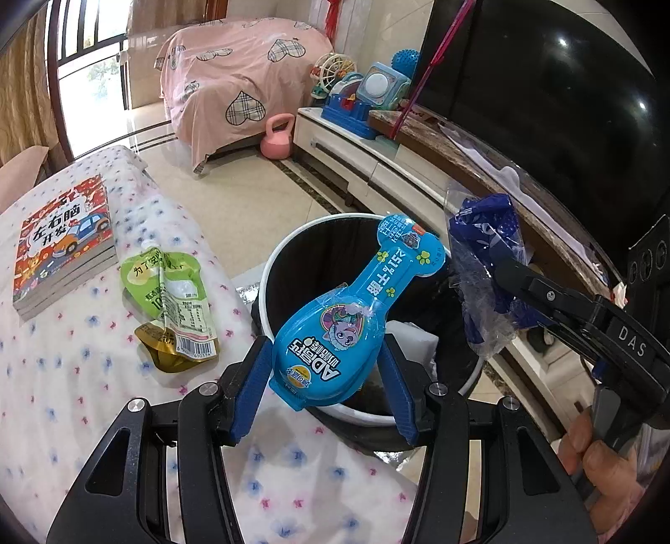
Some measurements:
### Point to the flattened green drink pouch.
[176, 301]

